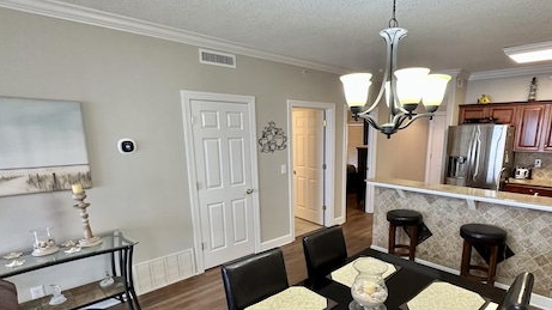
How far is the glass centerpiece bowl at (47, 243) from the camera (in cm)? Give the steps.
Edges: (46, 227), (46, 256)
Physical span ≈ 22.2 cm
Apparent span = 256 − 227 = 29 px
Focal length ≈ 300 px
Distance = focal length × physical span / apparent span = 300 × 22.2 / 29 = 229.7 cm
